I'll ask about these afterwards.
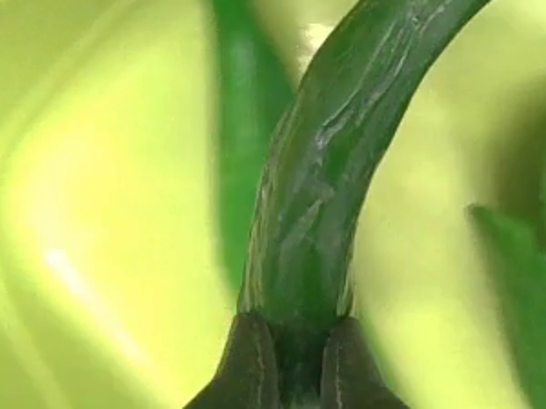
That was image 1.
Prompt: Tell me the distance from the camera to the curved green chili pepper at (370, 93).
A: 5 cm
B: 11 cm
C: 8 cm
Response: B

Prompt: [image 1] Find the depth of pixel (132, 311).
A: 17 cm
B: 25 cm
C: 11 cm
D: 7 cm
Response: B

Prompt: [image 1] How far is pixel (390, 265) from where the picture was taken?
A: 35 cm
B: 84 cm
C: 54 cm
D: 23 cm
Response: D

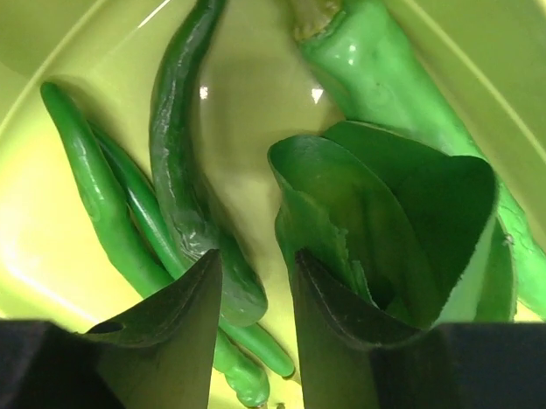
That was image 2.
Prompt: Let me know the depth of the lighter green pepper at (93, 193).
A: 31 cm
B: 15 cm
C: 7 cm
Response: B

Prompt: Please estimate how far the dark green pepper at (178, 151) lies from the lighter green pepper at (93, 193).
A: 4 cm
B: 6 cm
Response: A

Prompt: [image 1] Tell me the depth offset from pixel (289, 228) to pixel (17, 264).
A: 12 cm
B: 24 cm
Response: A

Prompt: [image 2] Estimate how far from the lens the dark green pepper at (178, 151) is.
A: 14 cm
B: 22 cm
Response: A

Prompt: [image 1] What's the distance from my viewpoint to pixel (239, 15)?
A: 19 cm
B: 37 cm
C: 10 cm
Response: A

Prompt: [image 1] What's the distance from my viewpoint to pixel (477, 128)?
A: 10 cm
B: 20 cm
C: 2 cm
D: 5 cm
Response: B

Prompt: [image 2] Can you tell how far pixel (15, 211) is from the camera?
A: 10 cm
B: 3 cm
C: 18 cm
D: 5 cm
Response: C

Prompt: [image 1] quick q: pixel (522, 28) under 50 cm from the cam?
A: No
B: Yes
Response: B

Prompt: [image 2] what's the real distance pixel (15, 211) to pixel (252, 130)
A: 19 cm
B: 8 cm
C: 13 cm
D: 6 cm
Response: C

